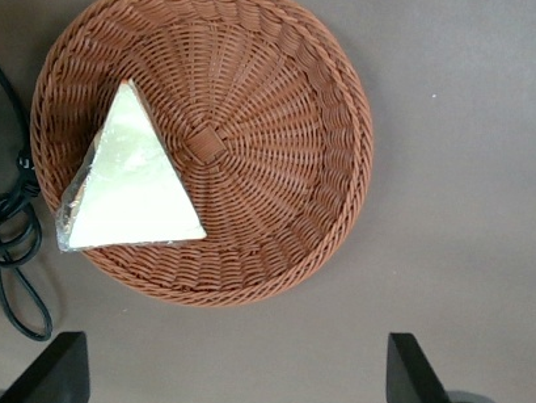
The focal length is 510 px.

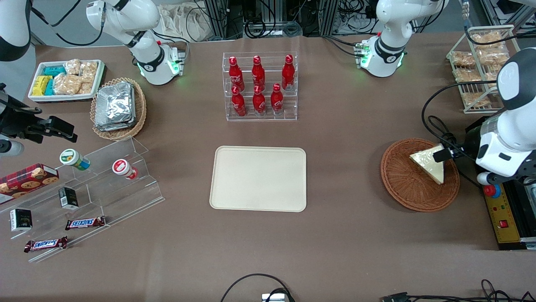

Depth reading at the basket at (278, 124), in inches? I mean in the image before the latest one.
Around 18.0 inches.
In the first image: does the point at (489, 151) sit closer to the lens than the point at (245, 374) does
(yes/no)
yes
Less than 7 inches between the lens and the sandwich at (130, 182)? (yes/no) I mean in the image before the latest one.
no
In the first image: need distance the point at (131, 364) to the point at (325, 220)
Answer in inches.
Around 11.3 inches, point to point.
